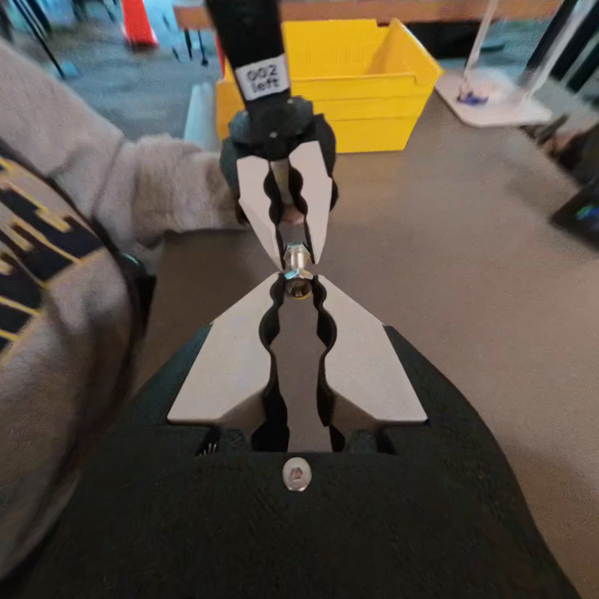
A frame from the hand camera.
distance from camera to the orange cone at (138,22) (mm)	2355
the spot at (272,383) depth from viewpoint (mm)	73
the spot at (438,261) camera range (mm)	296
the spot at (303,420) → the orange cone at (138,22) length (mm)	3762
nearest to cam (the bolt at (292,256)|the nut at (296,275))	nut
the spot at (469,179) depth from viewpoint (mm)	372
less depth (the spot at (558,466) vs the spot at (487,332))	spot at (558,466)
